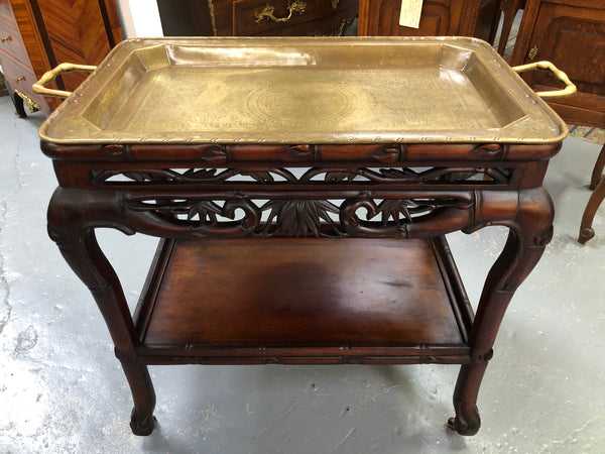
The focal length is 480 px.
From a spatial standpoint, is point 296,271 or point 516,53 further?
point 516,53

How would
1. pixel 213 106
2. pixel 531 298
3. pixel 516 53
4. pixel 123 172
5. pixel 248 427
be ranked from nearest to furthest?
pixel 123 172
pixel 213 106
pixel 248 427
pixel 531 298
pixel 516 53

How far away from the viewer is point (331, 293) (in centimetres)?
136

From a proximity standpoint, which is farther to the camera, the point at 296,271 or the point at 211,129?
the point at 296,271

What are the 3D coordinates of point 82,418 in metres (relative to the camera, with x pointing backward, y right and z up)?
(-1.36, -0.63, -0.55)

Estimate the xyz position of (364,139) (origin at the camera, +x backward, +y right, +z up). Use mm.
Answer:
(-811, 106, 148)

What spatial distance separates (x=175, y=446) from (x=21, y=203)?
1484 millimetres

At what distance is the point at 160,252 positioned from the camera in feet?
4.83

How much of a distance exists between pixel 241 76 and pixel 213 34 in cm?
161

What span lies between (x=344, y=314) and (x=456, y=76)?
682mm

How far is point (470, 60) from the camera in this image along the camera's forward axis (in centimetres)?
122

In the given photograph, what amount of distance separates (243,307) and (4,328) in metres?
0.91

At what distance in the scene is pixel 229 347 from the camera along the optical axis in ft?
3.81

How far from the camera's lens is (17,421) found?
1.35 metres

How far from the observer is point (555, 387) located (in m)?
1.43

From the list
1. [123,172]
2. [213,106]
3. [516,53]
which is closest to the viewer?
[123,172]

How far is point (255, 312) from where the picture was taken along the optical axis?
4.24 feet

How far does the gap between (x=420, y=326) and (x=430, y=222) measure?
15.4 inches

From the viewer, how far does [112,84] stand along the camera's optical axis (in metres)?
1.07

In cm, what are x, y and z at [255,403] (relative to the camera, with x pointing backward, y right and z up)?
(-140, -14, -52)

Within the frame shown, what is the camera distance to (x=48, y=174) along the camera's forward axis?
2393mm

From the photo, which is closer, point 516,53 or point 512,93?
point 512,93

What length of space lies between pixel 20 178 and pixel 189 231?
1.83m
